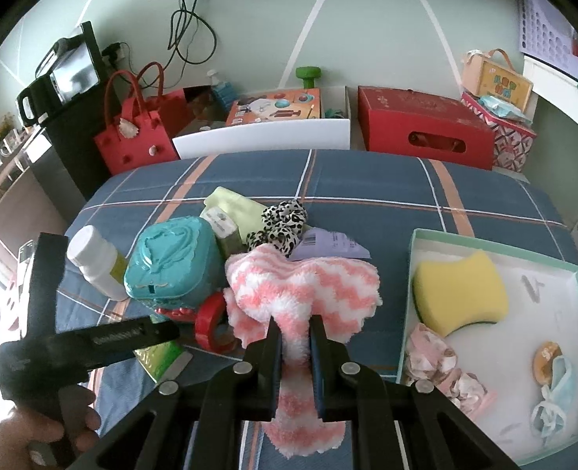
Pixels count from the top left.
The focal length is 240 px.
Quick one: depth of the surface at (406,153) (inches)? About 18.3 inches
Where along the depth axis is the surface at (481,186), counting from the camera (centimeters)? About 31.1 centimeters
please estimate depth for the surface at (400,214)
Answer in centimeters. About 28.7 centimeters
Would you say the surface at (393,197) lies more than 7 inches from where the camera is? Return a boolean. True
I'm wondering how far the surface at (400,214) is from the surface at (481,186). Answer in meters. About 0.196 meters
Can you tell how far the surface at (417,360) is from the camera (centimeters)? About 14.5 centimeters
